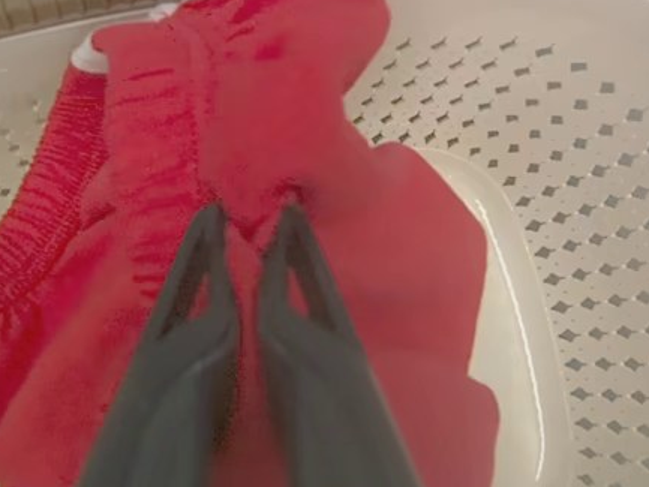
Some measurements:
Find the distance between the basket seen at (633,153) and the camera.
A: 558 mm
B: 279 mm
B
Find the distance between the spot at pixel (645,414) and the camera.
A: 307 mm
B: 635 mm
A
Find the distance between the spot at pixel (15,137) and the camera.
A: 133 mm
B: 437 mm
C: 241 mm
C
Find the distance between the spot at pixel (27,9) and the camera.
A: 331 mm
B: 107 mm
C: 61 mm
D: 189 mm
D
